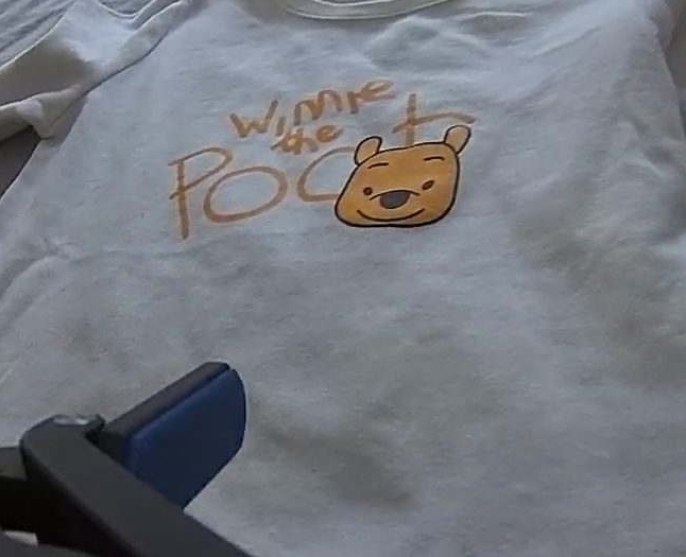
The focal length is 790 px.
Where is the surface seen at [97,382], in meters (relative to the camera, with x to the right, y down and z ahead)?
(-0.088, 0.038, 0.272)

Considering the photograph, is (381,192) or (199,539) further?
(381,192)

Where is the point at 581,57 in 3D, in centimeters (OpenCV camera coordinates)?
(9.3, -8.7, 29.2)

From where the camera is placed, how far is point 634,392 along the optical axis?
7.75 inches

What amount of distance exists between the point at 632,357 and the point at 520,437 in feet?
0.123

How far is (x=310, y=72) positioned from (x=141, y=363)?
167 mm

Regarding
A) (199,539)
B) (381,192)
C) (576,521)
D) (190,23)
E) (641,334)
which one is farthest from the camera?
(190,23)

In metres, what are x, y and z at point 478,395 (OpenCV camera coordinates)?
(0.037, 0.033, 0.217)

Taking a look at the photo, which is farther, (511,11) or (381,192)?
(511,11)

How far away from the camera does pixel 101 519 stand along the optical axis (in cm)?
7.5

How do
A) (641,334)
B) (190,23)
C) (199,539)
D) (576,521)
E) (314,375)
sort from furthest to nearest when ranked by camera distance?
(190,23) → (314,375) → (641,334) → (576,521) → (199,539)

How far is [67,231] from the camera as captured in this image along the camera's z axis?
13.24 inches

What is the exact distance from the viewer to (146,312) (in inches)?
11.26

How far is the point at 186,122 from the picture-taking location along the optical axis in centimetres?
36.7

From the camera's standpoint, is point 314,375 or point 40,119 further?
point 40,119

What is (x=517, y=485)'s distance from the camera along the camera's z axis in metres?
0.194

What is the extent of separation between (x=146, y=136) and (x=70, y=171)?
0.041m

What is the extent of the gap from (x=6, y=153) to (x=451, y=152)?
0.255 m

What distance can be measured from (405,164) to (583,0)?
124mm

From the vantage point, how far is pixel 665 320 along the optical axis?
20.2cm

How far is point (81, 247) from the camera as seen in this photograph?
325 millimetres

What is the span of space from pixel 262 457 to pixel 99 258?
0.128m

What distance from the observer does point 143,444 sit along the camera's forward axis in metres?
0.106
